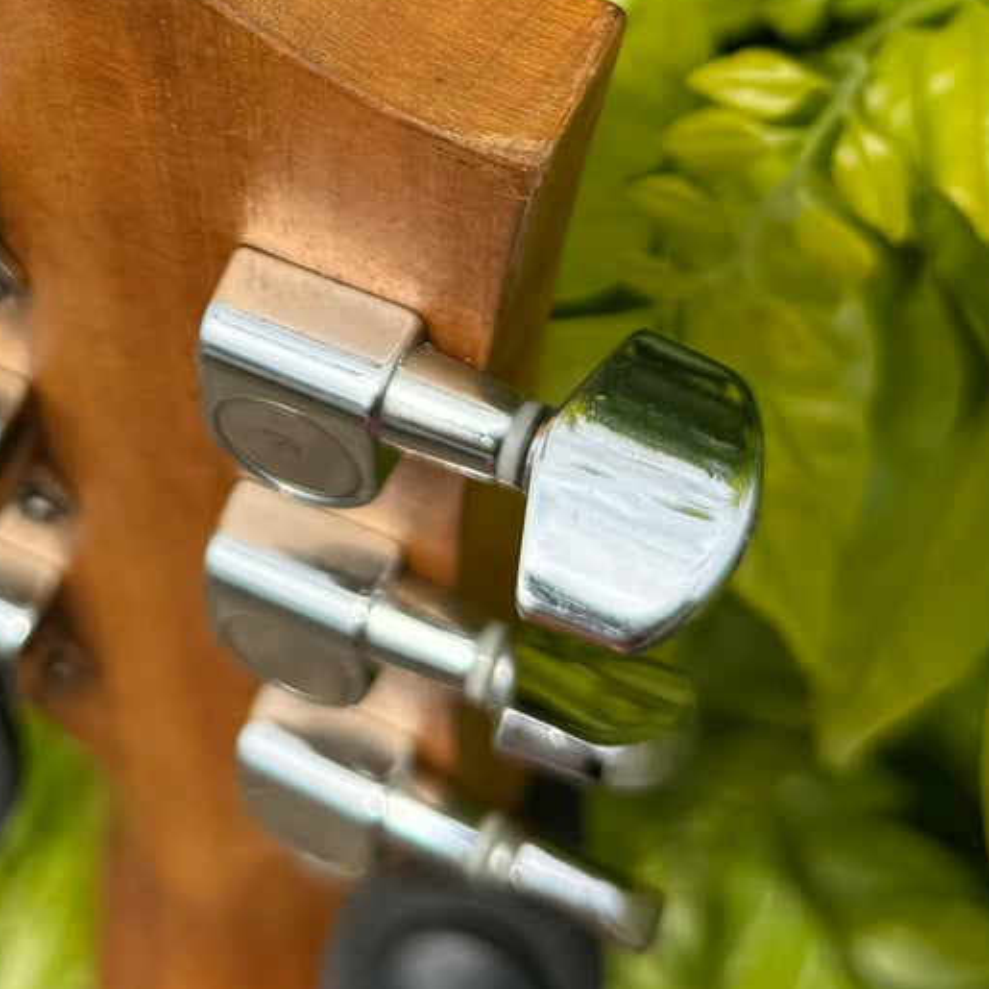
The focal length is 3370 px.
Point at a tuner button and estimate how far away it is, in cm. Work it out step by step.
Position in the image: (638, 494)
Edges: (584, 636), (694, 350)
Size in pixels = √((694 - 584)² + (636 - 350)²) = 306 px
True size ≈ 2.2 cm
Depth = focal length · true size / size in pixels = 3370 · 2.2 / 306 = 24.2 cm
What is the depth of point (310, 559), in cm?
28.1
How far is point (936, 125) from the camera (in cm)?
29.4
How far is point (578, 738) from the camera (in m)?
0.266
